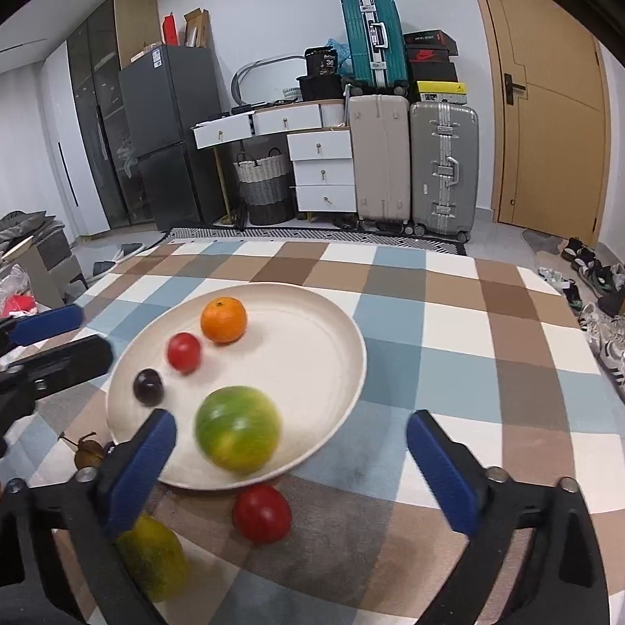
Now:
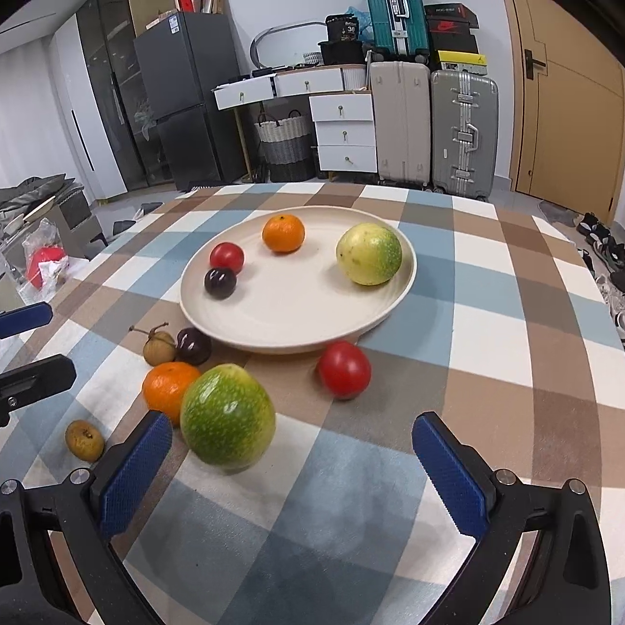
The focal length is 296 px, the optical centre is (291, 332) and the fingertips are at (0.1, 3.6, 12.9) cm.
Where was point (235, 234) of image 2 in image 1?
[179, 314]
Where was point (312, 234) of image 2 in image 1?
[259, 317]
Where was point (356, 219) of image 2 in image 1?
[307, 298]
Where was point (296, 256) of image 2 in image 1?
[239, 345]
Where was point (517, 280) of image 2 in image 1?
[495, 350]
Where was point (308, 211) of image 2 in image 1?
[255, 289]
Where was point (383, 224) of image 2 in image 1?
[335, 307]
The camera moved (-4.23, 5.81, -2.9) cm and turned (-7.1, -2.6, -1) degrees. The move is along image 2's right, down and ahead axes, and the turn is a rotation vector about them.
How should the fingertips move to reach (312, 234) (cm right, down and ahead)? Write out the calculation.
Match in image 1: (259, 317)
Lens distortion: too large to triangulate
Depth: about 31.9 cm
Right of the camera: about 2.3 cm
Down from the camera: about -11.0 cm
From the fingertips = (right, down, depth) - fingertips = (2.3, -11.0, 31.9) - (0.1, 3.6, 12.9) = (2.2, -14.6, 19.0) cm
Between the fingers? no
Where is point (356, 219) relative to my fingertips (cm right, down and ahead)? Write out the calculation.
Match in image 1: (307, 298)
Lens distortion: too large to triangulate
Depth: about 30.1 cm
Right of the camera: about 7.1 cm
Down from the camera: about -12.4 cm
From the fingertips = (right, down, depth) - fingertips = (7.1, -12.4, 30.1) - (0.1, 3.6, 12.9) = (7.0, -16.0, 17.2) cm
Between the fingers? no
